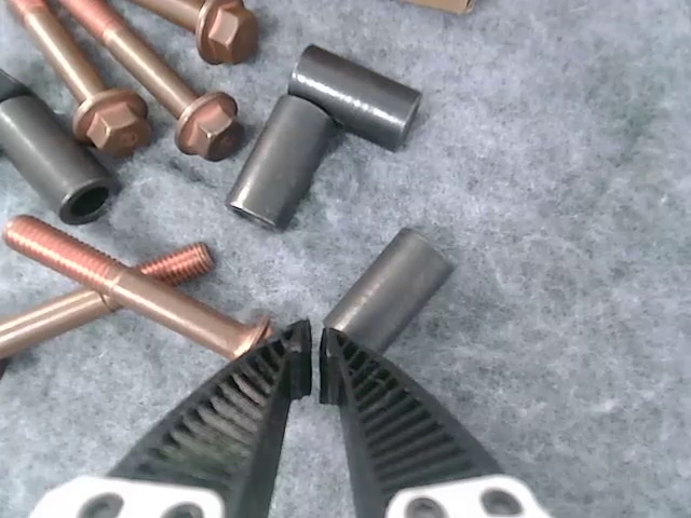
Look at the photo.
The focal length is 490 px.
From the surface at (595, 28) to the dark sleeve located at (389, 289) it is 9.7 centimeters.
The camera sees the dark sleeve located at (389, 289) at a depth of 13.3 centimeters.
The z-distance from the camera to the surface at (334, 261) is 14.6 centimeters.
As for the surface at (79, 261) and the surface at (144, 138), the farther away is the surface at (144, 138).
In camera coordinates, the surface at (673, 174) has a depth of 14.0 centimeters.
